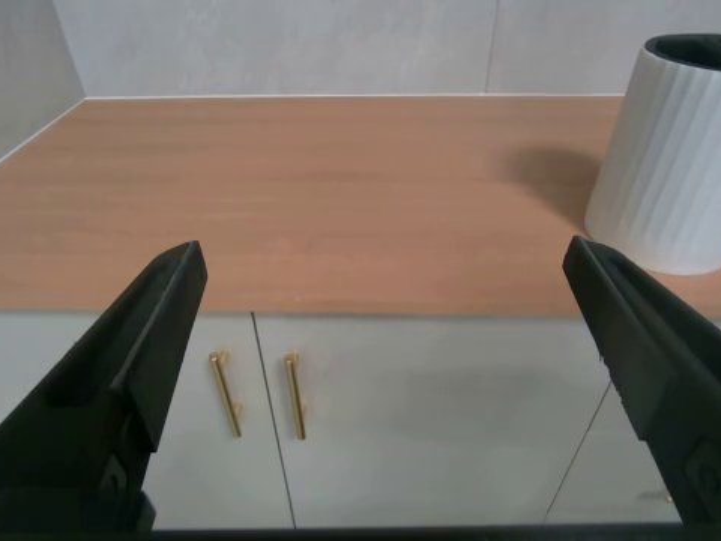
**From the camera's point of view, is point (x=340, y=21) or point (x=313, y=409) farther away?**
point (x=340, y=21)

**From the camera's point of view, is point (x=705, y=226) or point (x=313, y=499) farther away?**
point (x=313, y=499)

**From the camera's point of view, is point (x=80, y=172) or point (x=488, y=256) farther away?**
point (x=80, y=172)

**What depth would a depth sensor at the camera report for point (x=356, y=481) in cm?**
about 72.2 centimetres

